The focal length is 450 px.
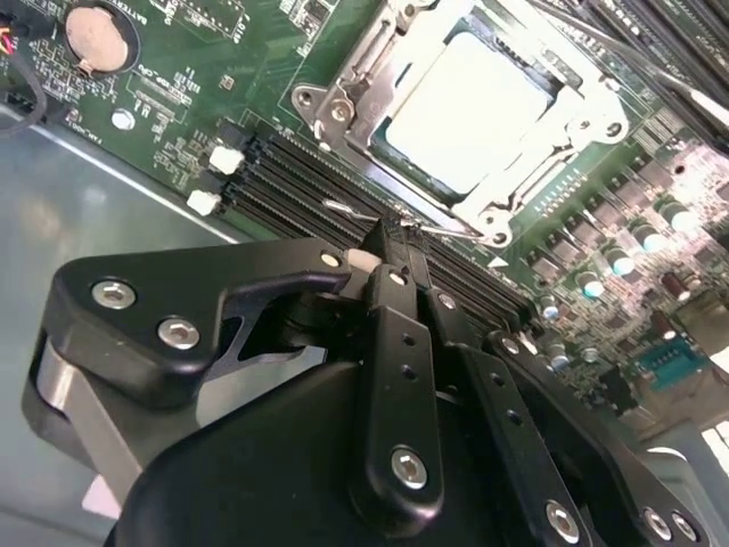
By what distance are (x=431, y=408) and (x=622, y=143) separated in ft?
0.448

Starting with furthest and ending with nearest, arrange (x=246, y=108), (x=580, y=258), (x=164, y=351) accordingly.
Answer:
(x=580, y=258) > (x=246, y=108) > (x=164, y=351)

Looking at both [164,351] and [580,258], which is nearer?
[164,351]

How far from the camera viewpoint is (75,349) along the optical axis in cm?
6.6

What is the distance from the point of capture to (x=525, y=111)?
150 millimetres

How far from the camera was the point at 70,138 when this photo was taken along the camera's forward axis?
6.65 inches

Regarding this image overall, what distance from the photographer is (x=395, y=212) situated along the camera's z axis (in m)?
0.182

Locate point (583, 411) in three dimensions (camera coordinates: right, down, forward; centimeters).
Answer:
(5.1, 3.3, 10.4)

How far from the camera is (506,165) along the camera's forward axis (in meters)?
0.162

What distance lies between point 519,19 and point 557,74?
0.022 m

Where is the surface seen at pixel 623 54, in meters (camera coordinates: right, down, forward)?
(0.084, -0.070, 0.143)

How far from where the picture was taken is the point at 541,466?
74 millimetres

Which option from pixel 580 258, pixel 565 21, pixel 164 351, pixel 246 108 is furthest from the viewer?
pixel 580 258

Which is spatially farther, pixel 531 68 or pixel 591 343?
pixel 591 343

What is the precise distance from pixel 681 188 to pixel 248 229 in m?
0.170

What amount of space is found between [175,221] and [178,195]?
0.043ft

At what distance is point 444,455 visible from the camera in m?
0.076

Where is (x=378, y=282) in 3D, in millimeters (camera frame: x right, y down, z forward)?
(4, 3, 115)

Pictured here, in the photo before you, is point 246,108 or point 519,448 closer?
point 519,448

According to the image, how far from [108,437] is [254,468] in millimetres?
23

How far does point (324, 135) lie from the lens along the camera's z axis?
0.162m

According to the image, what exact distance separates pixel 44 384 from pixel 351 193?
12.5cm

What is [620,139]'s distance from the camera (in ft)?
0.519
